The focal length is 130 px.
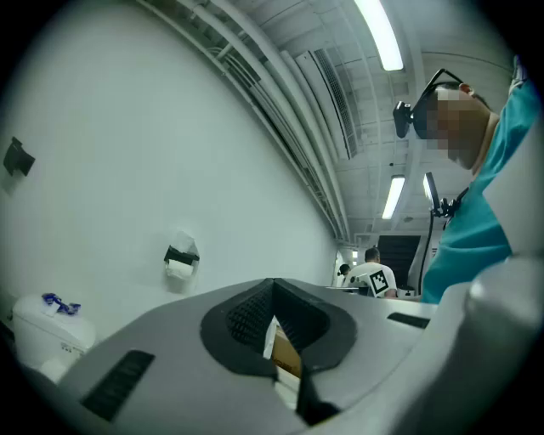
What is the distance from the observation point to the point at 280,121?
4.098 feet

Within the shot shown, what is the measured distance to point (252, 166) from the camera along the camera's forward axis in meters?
1.143

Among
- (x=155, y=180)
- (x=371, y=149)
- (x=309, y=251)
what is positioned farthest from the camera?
(x=309, y=251)

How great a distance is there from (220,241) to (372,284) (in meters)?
0.885

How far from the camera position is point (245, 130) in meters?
1.070

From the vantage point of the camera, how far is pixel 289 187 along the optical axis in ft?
5.515

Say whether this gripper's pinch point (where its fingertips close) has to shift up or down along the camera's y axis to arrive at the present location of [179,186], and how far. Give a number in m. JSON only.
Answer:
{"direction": "up", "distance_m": 0.235}

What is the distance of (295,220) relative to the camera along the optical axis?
1782 millimetres

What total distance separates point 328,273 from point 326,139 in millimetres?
3528

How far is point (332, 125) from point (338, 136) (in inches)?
6.11

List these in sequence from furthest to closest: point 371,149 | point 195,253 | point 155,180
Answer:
point 371,149 > point 195,253 > point 155,180

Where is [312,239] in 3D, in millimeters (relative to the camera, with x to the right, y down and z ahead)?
(736, 416, 2307)

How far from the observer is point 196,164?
738mm

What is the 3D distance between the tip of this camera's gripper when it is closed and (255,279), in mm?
1176

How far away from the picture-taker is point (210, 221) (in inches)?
32.42

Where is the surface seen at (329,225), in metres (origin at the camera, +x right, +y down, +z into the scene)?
(1.573, 0.244, 3.393)

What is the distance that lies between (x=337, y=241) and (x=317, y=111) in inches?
158.01

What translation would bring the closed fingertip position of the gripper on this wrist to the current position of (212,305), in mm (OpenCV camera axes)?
(-43, -2, -48)

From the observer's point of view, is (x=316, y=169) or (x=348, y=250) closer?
(x=316, y=169)

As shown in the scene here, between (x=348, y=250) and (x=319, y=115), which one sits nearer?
(x=319, y=115)

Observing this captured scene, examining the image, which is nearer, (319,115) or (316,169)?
(319,115)

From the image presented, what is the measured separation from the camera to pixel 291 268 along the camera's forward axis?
1689mm

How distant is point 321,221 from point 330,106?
7.431 ft

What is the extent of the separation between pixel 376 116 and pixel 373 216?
245.2 cm

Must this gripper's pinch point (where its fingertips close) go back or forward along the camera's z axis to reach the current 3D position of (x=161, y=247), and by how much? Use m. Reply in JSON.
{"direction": "forward", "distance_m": 0.462}

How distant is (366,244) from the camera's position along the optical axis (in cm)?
403.2

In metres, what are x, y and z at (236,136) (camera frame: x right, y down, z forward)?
(-0.312, -0.702, 0.991)
